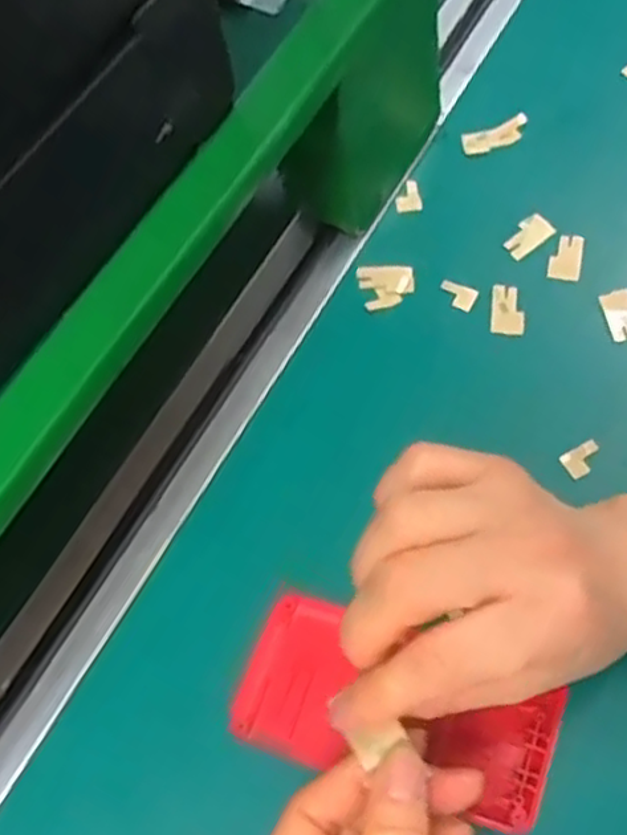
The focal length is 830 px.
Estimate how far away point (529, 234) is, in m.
0.419
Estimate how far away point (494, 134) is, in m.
0.445
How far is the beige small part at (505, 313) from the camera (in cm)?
40.4
